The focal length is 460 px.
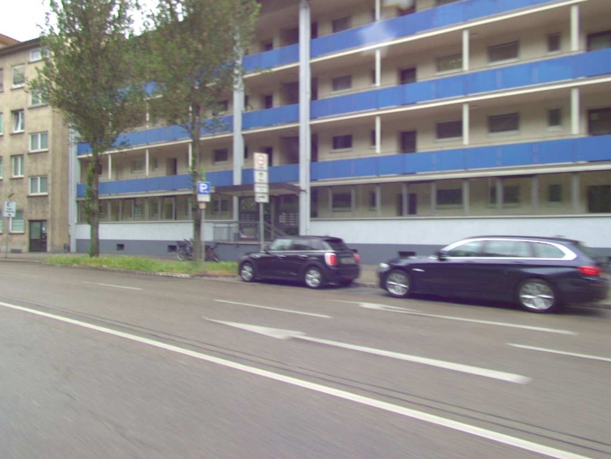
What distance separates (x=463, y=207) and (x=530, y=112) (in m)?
4.05

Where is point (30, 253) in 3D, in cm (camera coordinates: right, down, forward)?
(-1738, 147, 2929)

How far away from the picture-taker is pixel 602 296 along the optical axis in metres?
8.00

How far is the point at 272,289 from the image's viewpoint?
40.6ft

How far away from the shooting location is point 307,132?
1987 centimetres

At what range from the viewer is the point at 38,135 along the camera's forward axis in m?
28.9

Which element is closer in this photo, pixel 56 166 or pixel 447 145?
pixel 447 145

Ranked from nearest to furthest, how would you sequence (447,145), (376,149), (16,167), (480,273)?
(480,273)
(447,145)
(376,149)
(16,167)

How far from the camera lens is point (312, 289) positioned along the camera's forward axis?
12.3 meters

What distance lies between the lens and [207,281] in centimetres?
1456

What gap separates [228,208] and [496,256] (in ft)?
55.6

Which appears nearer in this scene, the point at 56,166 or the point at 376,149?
the point at 376,149

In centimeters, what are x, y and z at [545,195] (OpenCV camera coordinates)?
(850, -119, 1622)

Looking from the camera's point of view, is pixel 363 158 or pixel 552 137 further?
pixel 363 158

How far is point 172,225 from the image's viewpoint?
968 inches

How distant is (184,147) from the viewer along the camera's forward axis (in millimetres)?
24995

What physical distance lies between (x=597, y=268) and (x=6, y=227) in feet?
109

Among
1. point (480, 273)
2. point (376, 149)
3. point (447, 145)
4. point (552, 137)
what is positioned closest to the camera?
point (480, 273)

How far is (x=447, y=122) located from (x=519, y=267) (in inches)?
412

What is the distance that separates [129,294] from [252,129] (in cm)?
1243

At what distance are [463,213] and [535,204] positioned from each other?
9.55 feet

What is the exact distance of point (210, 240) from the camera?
23.0 meters

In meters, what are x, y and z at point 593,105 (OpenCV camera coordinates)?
(9.77, -4.08, 15.45)
